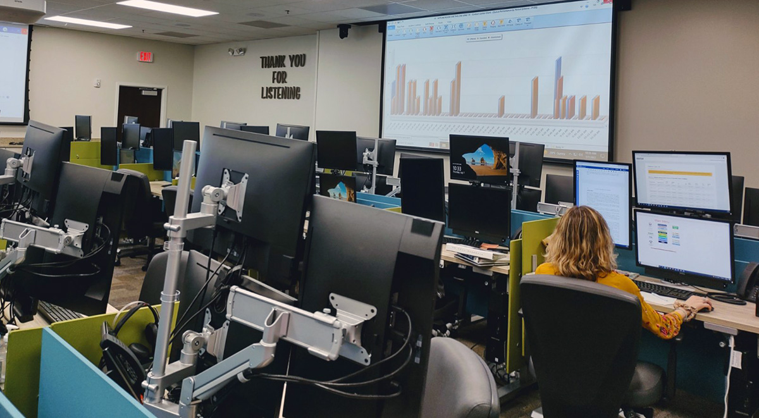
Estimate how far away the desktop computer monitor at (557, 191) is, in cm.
483.2
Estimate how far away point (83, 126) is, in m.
7.90
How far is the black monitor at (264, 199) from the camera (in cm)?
122.8
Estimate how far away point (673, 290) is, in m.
2.78
